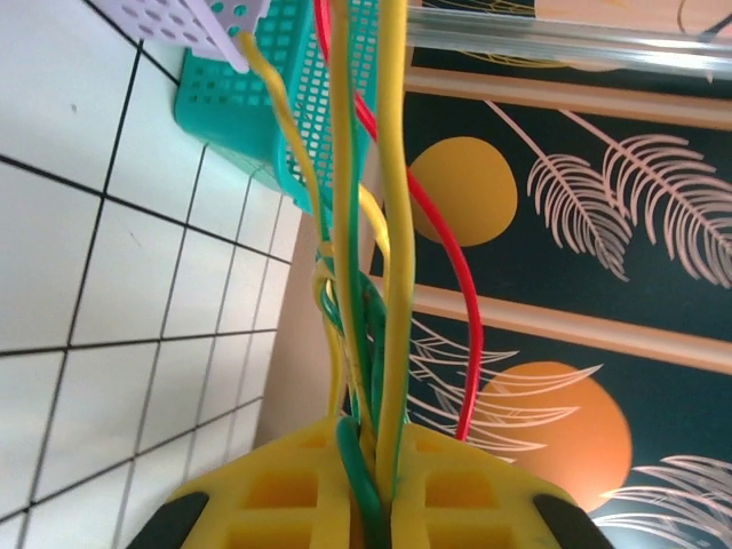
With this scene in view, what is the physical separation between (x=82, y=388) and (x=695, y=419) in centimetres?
74.1

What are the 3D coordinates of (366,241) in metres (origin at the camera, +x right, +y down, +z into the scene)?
(0.004, -0.056, 0.719)

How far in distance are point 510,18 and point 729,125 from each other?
0.36m

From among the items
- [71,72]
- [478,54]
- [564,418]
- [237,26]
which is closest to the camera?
[71,72]

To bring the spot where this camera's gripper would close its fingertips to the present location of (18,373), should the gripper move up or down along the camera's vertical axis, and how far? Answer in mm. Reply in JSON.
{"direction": "down", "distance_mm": 20}

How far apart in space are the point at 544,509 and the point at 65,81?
0.978ft

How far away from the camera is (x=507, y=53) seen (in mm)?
711

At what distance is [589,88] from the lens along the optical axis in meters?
0.69

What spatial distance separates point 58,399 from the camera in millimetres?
285

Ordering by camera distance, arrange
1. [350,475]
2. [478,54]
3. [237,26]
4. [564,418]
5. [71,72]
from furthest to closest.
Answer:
[478,54]
[564,418]
[237,26]
[71,72]
[350,475]

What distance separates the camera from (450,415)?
68.5cm

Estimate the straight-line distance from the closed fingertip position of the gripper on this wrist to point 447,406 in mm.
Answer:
628

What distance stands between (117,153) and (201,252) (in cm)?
14.1

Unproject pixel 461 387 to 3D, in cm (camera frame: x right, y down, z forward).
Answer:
(14.8, 16.7, 68.6)

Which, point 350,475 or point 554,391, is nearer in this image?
point 350,475

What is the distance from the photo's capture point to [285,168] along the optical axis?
30.2cm

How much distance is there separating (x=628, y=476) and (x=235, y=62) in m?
0.71

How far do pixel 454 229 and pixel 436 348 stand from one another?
0.19 meters

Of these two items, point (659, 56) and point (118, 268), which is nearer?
point (118, 268)

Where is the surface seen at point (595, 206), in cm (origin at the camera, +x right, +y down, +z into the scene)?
(34.9, -10.6, 67.7)

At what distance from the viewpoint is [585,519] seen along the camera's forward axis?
0.06 m

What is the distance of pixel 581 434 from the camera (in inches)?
25.60

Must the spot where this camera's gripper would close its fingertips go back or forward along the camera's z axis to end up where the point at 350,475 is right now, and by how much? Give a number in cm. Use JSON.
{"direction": "back", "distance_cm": 2.7}

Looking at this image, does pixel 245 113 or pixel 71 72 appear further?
pixel 245 113

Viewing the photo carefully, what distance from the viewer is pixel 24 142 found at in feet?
0.76

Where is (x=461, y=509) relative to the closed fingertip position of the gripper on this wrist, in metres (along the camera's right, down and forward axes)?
(0.012, -0.003, -0.033)

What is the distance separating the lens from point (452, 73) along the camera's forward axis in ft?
2.39
